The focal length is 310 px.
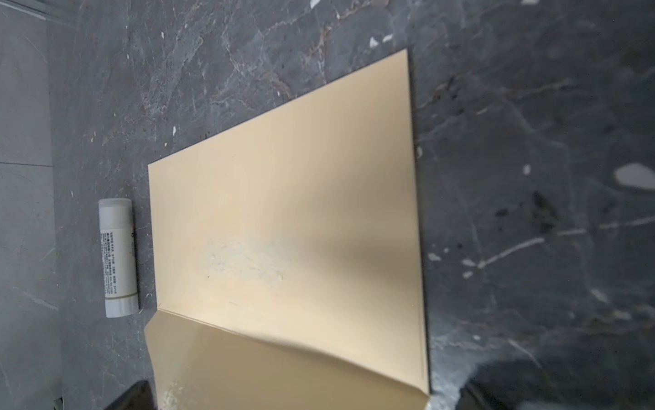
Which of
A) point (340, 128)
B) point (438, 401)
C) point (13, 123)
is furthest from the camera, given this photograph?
point (13, 123)

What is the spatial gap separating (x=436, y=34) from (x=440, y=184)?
0.148 feet

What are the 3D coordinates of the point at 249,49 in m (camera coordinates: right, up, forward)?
(-0.042, 0.076, 0.162)

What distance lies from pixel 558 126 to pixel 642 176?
20 mm

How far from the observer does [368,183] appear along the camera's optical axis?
4.63 inches

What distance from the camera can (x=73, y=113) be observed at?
400 mm

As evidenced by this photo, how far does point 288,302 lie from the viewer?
0.471ft

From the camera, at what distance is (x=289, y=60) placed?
0.144 meters

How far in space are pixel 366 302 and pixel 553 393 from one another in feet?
0.191

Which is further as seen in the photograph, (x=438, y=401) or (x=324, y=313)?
(x=324, y=313)

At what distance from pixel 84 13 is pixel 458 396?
498 millimetres

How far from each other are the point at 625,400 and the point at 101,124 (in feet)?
1.385

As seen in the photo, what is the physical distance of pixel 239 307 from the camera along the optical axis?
16.8 cm

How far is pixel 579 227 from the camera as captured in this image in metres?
0.081

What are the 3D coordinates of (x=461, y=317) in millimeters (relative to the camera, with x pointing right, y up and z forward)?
(42, -33, 98)

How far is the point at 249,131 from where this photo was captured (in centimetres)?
16.2

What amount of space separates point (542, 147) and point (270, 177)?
10.8 centimetres

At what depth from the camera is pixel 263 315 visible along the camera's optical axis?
15.6 centimetres

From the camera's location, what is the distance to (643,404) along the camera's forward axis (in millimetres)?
74

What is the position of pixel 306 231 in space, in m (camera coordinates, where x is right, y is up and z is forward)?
(-0.010, -0.012, 0.137)

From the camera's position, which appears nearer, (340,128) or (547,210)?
(547,210)

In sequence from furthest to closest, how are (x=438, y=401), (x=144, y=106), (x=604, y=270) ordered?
(x=144, y=106)
(x=438, y=401)
(x=604, y=270)
